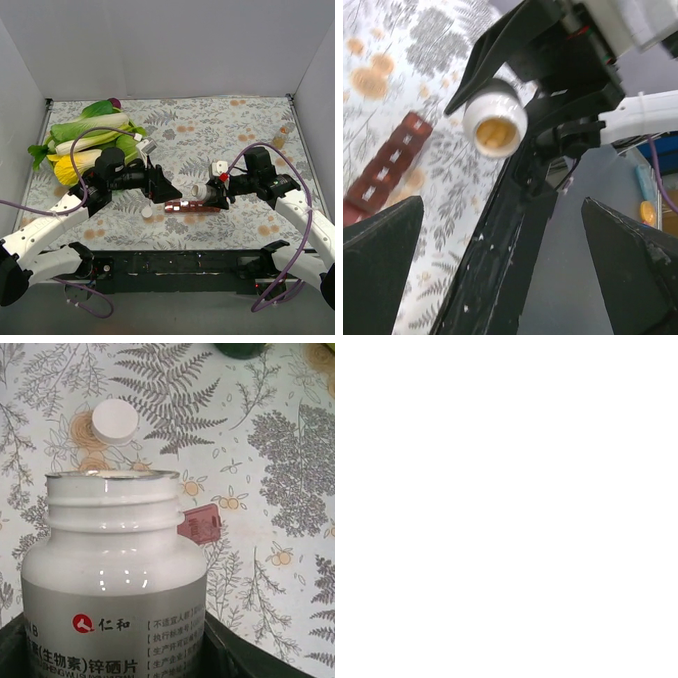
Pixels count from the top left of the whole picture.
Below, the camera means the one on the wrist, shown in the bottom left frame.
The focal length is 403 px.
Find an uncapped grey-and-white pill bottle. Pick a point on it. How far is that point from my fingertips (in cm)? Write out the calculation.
Where the fingertips would meet: pixel (117, 613), depth: about 14.9 cm
Uncapped grey-and-white pill bottle: pixel (113, 639), depth: about 9.2 cm
Forward = object depth - fingertip depth = 9.2 - 14.9 = -5.7 cm
Right of the fingertips: about 0.0 cm
Down from the fingertips: about -0.1 cm
Straight-line distance = sqrt(forward^2 + right^2 + down^2) = sqrt((-5.7)^2 + 0.0^2 + (-0.1)^2) = 5.7 cm
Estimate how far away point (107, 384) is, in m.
0.358
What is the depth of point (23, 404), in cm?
34.7
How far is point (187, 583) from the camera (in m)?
0.097
